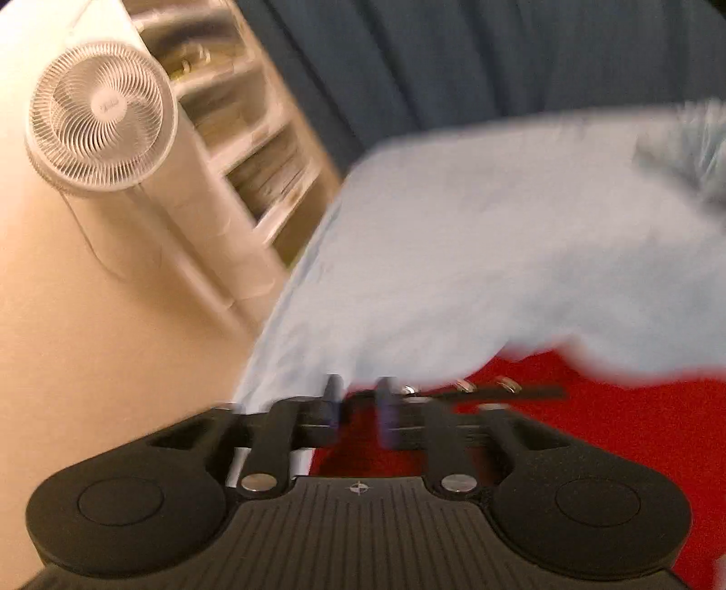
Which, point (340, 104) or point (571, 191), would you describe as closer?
point (571, 191)

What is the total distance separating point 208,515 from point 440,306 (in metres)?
0.483

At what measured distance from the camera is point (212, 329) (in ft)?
3.355

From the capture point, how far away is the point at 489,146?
846 mm

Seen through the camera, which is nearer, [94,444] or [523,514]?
[523,514]

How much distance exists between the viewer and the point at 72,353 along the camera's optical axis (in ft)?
1.917

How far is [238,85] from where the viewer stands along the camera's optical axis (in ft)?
2.935

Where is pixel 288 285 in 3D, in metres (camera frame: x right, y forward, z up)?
(-0.154, 0.707, 0.040)

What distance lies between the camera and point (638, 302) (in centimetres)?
35.7

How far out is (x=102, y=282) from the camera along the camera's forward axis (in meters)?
0.679

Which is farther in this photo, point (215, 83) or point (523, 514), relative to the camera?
point (215, 83)

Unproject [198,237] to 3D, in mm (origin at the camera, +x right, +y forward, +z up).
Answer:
(-455, 859, 188)

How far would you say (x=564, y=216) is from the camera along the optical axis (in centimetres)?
54.0

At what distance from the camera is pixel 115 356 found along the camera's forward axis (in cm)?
69.7

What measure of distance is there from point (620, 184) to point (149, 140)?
0.982 metres

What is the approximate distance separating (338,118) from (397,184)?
1.353ft

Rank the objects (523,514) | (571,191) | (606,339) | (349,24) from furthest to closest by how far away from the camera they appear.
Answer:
(349,24), (571,191), (606,339), (523,514)

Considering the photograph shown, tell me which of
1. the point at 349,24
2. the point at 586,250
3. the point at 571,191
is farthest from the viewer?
the point at 349,24

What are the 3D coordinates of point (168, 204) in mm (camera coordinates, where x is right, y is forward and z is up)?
(-491, 738, 255)

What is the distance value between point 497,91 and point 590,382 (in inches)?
38.14

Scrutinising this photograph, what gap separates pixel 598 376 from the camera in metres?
0.303

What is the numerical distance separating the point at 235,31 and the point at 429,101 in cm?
70.8

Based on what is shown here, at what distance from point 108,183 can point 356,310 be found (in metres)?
0.514
